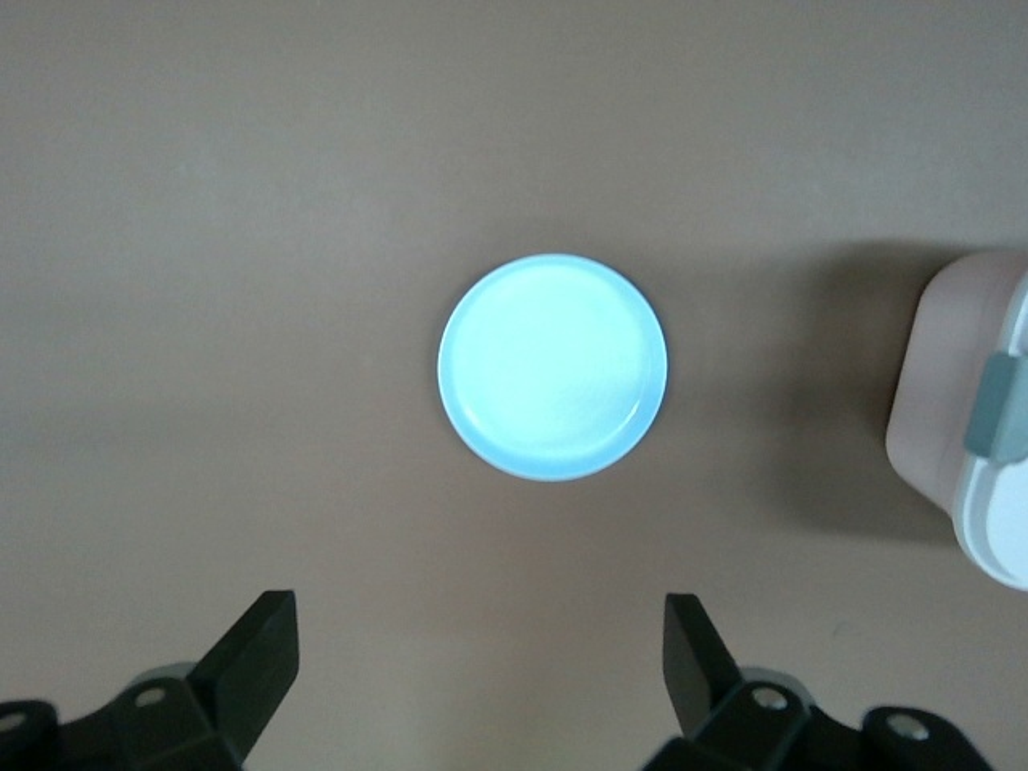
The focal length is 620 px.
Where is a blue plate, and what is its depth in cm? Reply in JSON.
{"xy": [551, 368], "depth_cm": 51.8}
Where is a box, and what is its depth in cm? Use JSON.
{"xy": [962, 402], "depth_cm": 41.6}
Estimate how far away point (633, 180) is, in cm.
48.7
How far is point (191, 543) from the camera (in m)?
0.567
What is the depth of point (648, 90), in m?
0.471
